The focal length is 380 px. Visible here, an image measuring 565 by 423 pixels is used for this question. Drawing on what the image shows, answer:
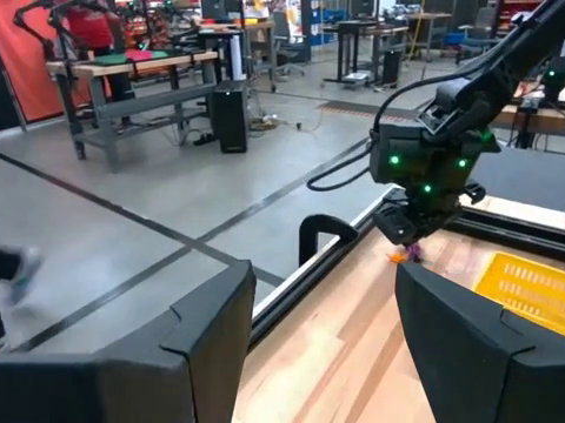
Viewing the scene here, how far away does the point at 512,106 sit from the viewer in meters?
1.484

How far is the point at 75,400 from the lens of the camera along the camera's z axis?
0.115 ft

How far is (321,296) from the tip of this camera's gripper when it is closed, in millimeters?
427

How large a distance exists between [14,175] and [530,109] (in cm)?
373.7

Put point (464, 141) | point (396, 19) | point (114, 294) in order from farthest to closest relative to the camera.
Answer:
point (396, 19) > point (114, 294) > point (464, 141)

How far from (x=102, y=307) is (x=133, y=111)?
201.9cm

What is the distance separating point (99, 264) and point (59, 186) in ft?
4.379

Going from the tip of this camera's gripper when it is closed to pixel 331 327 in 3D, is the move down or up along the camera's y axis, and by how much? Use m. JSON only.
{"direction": "down", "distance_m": 0.124}

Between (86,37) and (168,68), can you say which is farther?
(168,68)

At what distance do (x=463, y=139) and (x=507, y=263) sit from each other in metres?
0.186

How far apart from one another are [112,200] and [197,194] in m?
0.610

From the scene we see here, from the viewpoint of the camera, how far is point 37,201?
2838mm

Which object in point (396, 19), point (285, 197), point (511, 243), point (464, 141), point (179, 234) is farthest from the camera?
point (396, 19)

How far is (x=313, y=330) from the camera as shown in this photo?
1.529ft

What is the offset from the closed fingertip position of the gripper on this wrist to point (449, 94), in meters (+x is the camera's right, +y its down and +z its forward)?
(0.179, -0.155, 0.325)

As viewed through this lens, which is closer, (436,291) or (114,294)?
(436,291)

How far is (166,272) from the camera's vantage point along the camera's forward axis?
201.7 centimetres

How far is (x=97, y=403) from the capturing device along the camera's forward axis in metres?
0.035

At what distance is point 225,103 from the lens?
11.373ft

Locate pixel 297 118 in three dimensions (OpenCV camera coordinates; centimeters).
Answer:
(17.9, -112.5, 459.6)

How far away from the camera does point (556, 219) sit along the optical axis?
66.5 centimetres

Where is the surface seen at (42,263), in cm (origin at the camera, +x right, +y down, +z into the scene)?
(-131.7, 28.9, 212.4)

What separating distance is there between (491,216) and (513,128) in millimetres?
1007

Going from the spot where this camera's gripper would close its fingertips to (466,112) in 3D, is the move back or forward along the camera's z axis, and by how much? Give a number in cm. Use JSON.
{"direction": "forward", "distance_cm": 31.0}

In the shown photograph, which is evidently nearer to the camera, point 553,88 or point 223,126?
point 553,88

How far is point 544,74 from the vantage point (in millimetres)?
1452

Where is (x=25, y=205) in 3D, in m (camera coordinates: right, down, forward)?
(-1.864, -0.046, 2.805)
